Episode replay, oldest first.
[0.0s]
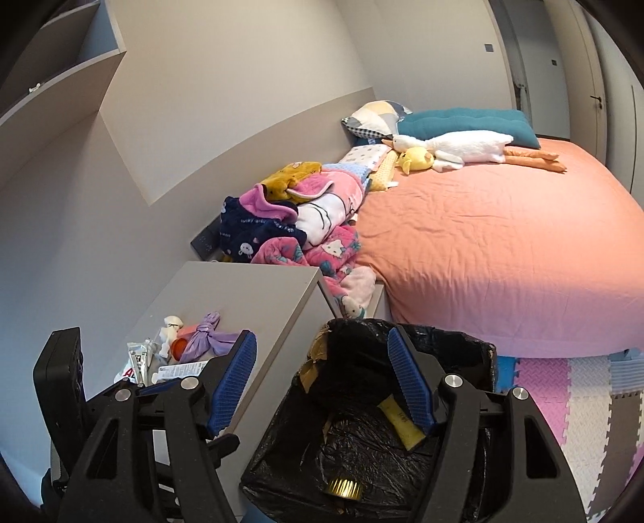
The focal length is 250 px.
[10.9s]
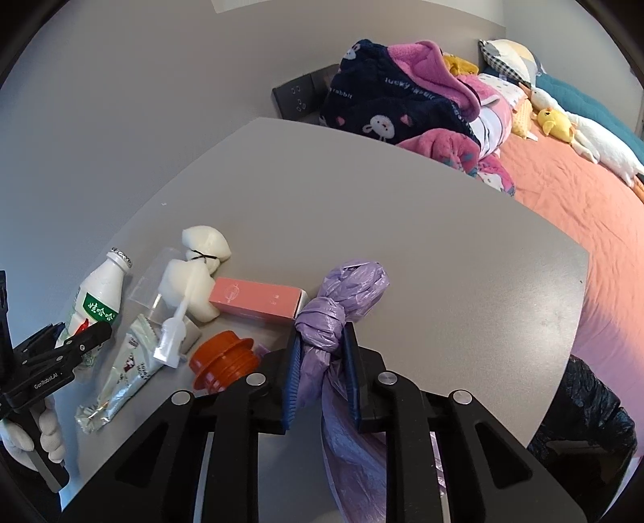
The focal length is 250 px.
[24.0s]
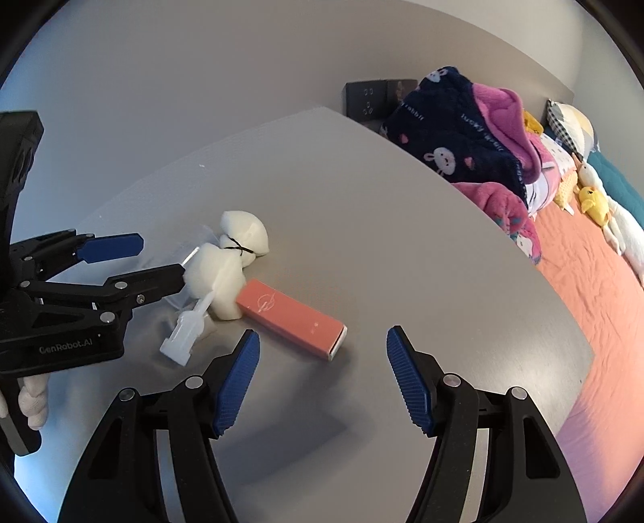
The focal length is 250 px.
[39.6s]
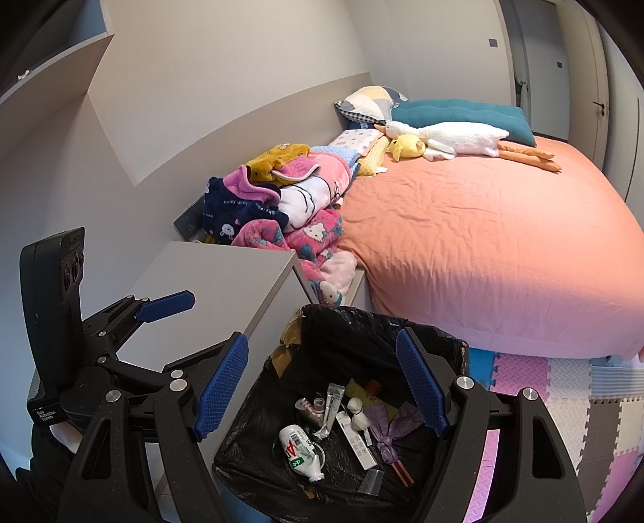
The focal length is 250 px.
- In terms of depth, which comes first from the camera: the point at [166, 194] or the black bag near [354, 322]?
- The black bag near [354, 322]
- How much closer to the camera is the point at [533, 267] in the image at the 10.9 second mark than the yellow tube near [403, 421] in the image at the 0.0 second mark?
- 11.6 inches
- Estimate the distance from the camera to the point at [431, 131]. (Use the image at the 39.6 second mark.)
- 46.0 inches
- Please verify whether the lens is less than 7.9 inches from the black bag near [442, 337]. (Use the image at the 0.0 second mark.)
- No
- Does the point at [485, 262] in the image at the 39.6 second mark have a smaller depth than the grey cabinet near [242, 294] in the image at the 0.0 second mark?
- No
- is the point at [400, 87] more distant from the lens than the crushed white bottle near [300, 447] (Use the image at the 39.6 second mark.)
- Yes
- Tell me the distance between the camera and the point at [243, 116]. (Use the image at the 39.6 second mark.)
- 32.8 inches
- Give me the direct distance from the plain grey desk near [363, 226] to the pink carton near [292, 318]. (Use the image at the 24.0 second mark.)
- 3.9 inches
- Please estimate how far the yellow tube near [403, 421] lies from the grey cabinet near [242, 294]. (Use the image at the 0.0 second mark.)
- 16.8 inches
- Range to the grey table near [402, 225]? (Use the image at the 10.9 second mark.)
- 6.9 inches
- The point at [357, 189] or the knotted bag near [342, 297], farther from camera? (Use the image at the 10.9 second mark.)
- The point at [357, 189]
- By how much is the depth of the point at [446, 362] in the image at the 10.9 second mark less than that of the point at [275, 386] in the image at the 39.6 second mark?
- 12.1 inches
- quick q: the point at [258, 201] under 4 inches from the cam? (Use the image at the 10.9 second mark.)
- No
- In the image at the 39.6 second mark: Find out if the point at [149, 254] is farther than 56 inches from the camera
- No
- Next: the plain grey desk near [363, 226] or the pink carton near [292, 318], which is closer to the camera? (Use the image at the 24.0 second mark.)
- The pink carton
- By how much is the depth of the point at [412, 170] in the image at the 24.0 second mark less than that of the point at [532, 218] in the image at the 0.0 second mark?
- 17.7 inches
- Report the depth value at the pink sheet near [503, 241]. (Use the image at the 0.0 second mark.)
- 26.8 inches
